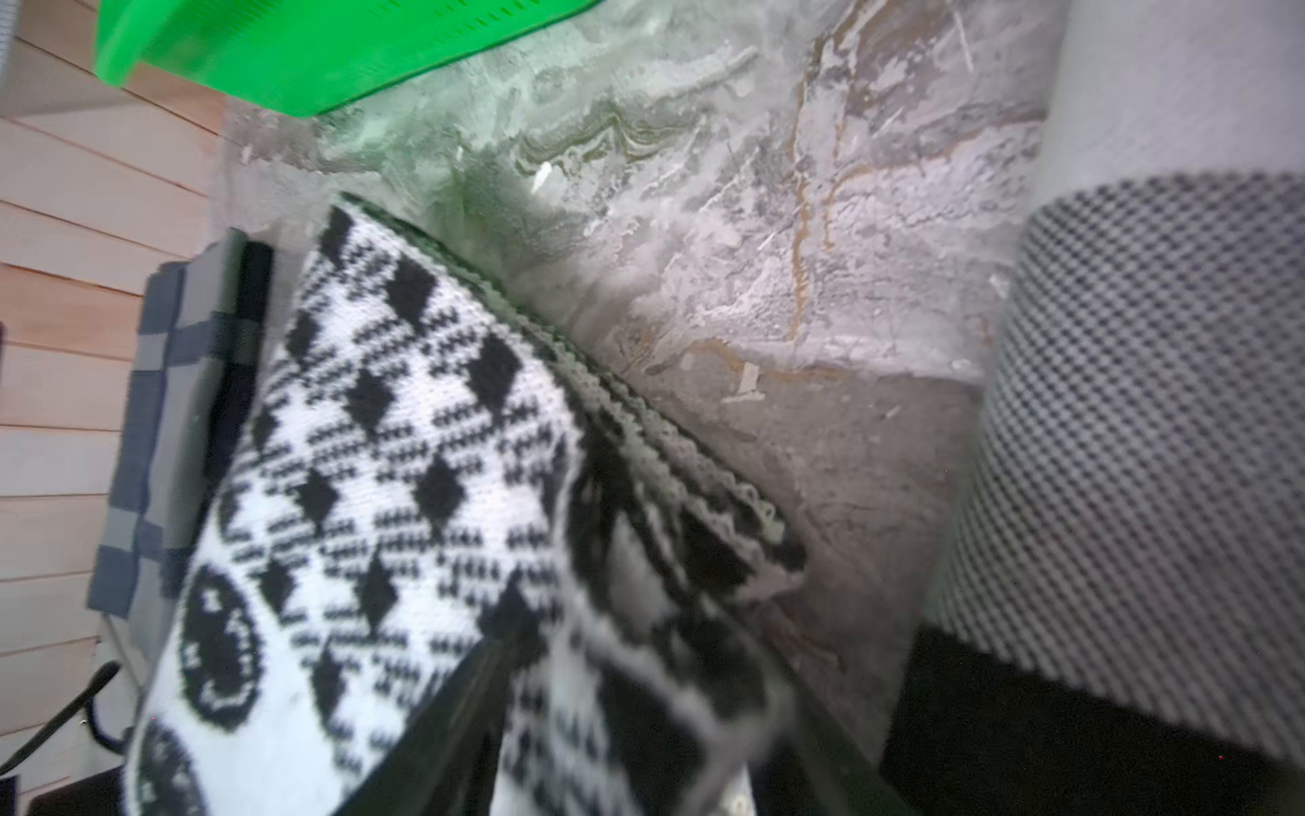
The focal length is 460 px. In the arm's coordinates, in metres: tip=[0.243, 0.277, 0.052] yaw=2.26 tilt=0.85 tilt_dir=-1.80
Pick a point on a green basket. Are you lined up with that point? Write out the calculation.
Green basket: pixel (292, 55)
Where the gripper would land if it went straight down: (714, 620)
Gap right in the image ~ -0.200 m
Gap up in the image ~ 0.234 m
Image right, in the arm's axes = (cos(yaw), sin(yaw)) = (cos(2.26), sin(2.26)) = (-0.636, 0.772)
Image up, in the arm's axes = (-sin(yaw), cos(yaw)) = (-0.772, -0.636)
Move = gap right * image right + gap up * image up = -0.200 * (-0.636, 0.772) + 0.234 * (-0.772, -0.636) = (-0.053, -0.303) m
New position = tip + move = (0.243, 0.277) + (-0.053, -0.303) = (0.190, -0.026) m
Distance to move = sqrt((-0.053)**2 + (-0.303)**2) = 0.308 m
Lined up (within 0.02 m)? 0.308 >= 0.02, so no
